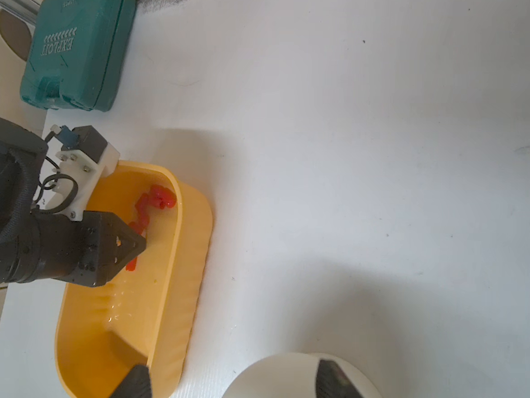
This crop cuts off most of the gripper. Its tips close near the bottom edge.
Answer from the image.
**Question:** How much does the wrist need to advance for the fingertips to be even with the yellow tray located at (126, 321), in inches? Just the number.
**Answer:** 8.9

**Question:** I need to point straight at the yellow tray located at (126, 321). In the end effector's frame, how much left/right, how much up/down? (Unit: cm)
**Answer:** 13.3 left and 20.6 down

